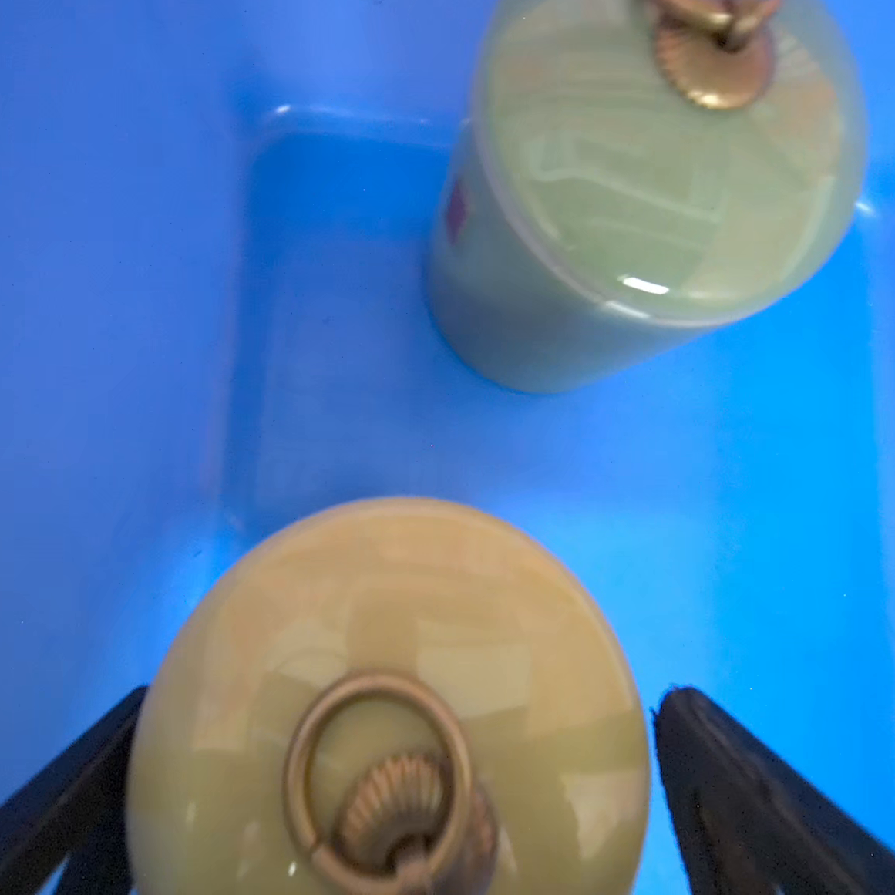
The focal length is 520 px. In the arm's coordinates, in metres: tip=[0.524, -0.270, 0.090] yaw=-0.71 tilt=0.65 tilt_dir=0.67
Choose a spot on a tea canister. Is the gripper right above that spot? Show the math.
Tea canister: at (389, 674)
Spot straight below the gripper: (412, 717)
Gap right in the picture ~ -0.007 m
Gap up in the picture ~ 0.016 m
Picture right, in the arm's axes = (cos(yaw), sin(yaw)) = (cos(-0.71), sin(-0.71)) = (0.758, -0.652)
Picture up, in the arm's axes = (-sin(yaw), cos(yaw)) = (0.652, 0.758)
Move = gap right * picture right + gap up * picture up = -0.007 * (0.758, -0.652) + 0.016 * (0.652, 0.758) = (0.005, 0.017) m
New position = tip + move = (0.524, -0.270) + (0.005, 0.017) = (0.529, -0.253) m
Length of the move = sqrt(0.005**2 + 0.017**2) = 0.018 m
Lined up (within 0.02 m)? 0.018 < 0.02, so yes
